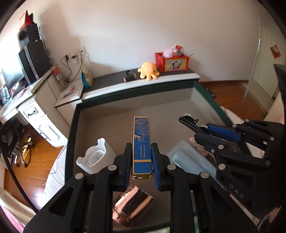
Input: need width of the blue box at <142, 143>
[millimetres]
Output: 19 millimetres
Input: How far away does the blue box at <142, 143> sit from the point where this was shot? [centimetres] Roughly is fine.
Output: 11 centimetres
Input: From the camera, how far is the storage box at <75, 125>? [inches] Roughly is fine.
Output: 8 inches
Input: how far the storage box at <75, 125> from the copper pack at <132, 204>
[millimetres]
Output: 179 millimetres
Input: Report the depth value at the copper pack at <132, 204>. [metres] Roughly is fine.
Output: 0.10 metres
